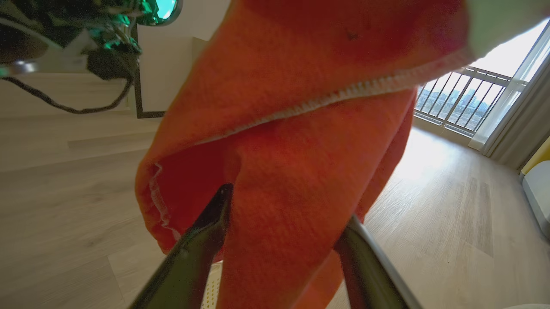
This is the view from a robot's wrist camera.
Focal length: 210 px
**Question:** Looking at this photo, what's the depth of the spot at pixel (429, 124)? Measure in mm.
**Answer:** 2906 millimeters

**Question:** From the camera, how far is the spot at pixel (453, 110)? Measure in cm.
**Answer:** 275.1 centimeters

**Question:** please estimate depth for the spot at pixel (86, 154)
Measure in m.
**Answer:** 0.878 meters

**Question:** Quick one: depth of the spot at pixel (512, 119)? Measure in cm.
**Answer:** 229.5 centimeters

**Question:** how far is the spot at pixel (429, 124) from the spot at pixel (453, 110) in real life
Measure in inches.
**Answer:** 12.1 inches

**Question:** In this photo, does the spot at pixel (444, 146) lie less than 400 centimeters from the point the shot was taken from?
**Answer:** yes

